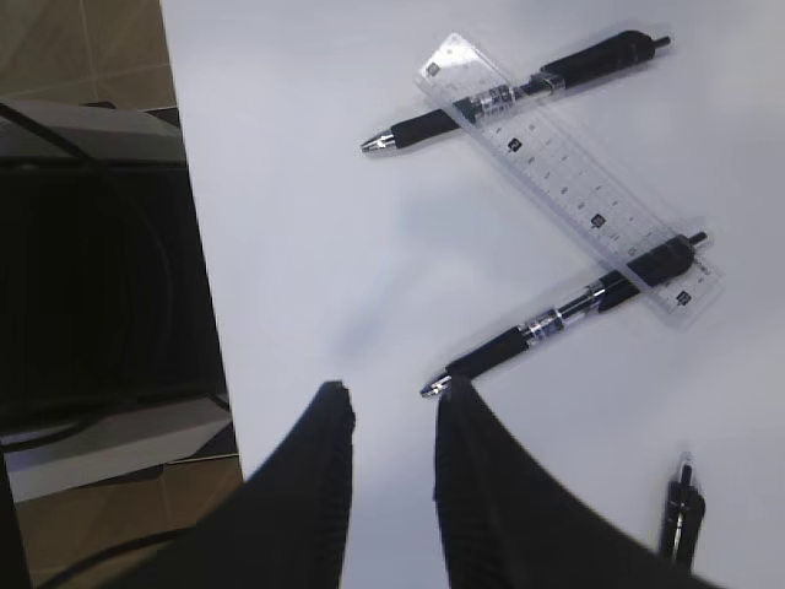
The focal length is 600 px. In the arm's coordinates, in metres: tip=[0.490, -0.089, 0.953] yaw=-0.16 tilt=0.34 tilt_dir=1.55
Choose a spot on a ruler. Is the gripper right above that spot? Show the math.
Ruler: pixel (555, 171)
Going straight down, the gripper lands at: (400, 293)
Gap right in the image ≈ 0.071 m
Gap up in the image ≈ 0.057 m
Image right, in the arm's axes = (cos(yaw), sin(yaw)) = (cos(-0.16), sin(-0.16)) = (0.987, -0.159)
Image up, in the arm's axes = (-sin(yaw), cos(yaw)) = (0.159, 0.987)
Move = gap right * image right + gap up * image up = 0.071 * (0.987, -0.159) + 0.057 * (0.159, 0.987) = (0.079, 0.045) m
New position = tip + move = (0.490, -0.089) + (0.079, 0.045) = (0.569, -0.044) m
Length of the move = sqrt(0.079^2 + 0.045^2) = 0.091 m
Lined up (within 0.02 m)? 0.091 >= 0.02, so no
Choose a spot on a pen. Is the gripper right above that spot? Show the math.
Pen: pixel (631, 48)
Going straight down, the gripper lands at: (400, 293)
Gap right in the image ≈ 0.105 m
Gap up in the image ≈ 0.112 m
Image right, in the arm's axes = (cos(yaw), sin(yaw)) = (cos(-0.16), sin(-0.16)) = (0.987, -0.159)
Image up, in the arm's axes = (-sin(yaw), cos(yaw)) = (0.159, 0.987)
Move = gap right * image right + gap up * image up = 0.105 * (0.987, -0.159) + 0.112 * (0.159, 0.987) = (0.121, 0.094) m
New position = tip + move = (0.490, -0.089) + (0.121, 0.094) = (0.611, 0.005) m
Length of the move = sqrt(0.121^2 + 0.094^2) = 0.153 m
Lined up (within 0.02 m)? 0.153 >= 0.02, so no
